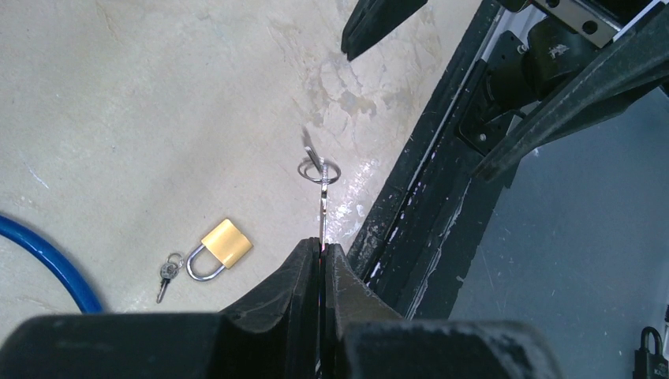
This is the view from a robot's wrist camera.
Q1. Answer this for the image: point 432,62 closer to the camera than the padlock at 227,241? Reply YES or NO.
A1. NO

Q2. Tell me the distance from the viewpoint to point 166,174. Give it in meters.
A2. approx. 0.305 m

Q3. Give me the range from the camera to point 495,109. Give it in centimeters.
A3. approx. 44.1 cm

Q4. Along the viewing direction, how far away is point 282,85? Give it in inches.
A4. approx. 14.2 in

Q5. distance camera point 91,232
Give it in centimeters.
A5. approx. 27.8 cm

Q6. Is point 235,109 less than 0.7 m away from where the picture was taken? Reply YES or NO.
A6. YES

